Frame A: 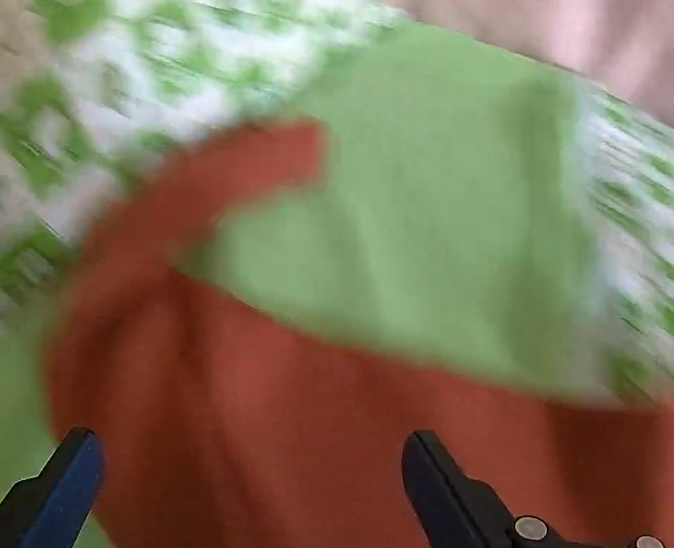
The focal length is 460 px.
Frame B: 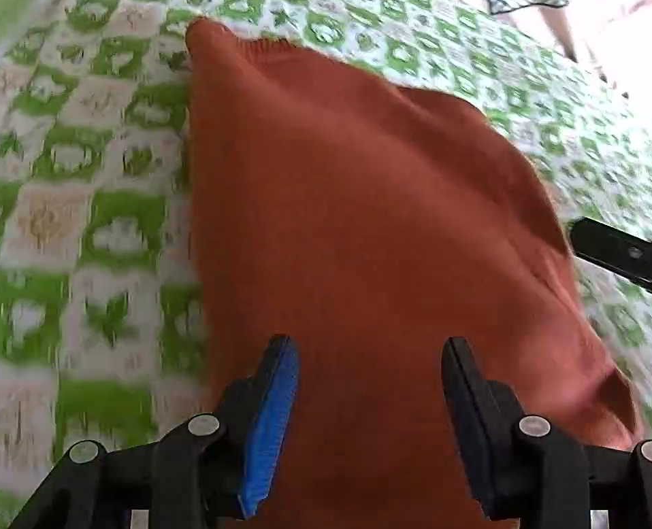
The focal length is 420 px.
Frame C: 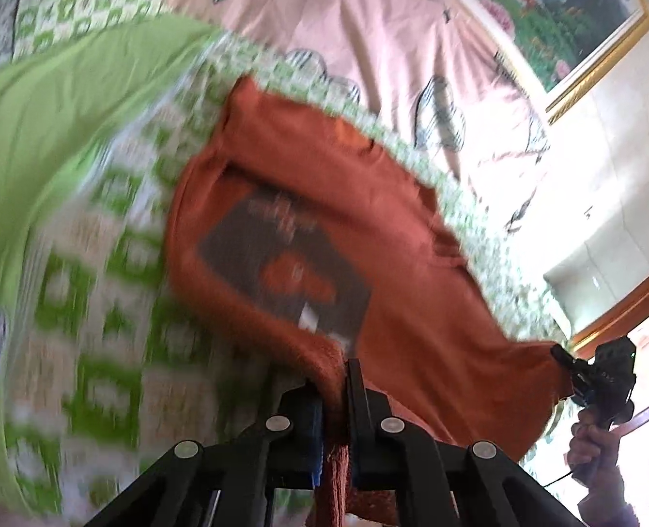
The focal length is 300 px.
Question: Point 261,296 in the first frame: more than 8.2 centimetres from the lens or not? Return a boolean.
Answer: True

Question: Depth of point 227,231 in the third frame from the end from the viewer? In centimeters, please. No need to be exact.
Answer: 22

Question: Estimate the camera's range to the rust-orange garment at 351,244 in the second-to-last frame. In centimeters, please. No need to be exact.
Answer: 18

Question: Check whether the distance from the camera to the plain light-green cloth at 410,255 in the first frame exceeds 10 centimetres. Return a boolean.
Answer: True

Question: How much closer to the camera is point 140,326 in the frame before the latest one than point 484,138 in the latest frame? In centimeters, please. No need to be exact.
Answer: 56

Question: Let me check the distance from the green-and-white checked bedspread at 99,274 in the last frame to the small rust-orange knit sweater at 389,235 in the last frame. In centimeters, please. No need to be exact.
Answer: 35

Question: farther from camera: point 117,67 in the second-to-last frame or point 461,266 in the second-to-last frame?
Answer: point 117,67 in the second-to-last frame

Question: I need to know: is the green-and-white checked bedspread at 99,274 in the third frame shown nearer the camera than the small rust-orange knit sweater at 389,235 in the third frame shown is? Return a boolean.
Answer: True

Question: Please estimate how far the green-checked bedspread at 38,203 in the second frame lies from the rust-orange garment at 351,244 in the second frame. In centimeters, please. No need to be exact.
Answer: 16

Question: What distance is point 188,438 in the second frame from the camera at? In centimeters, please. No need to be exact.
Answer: 8

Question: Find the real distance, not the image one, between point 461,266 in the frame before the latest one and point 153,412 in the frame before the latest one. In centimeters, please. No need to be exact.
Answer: 15

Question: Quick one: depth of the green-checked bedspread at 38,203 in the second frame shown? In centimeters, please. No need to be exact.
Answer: 17

